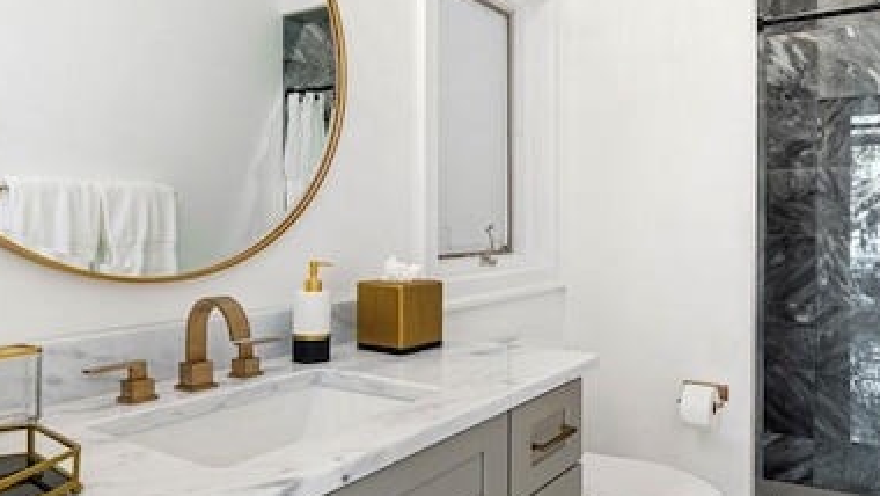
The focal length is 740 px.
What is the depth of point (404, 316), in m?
1.617
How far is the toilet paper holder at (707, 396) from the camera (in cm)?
236.9
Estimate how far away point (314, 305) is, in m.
1.498
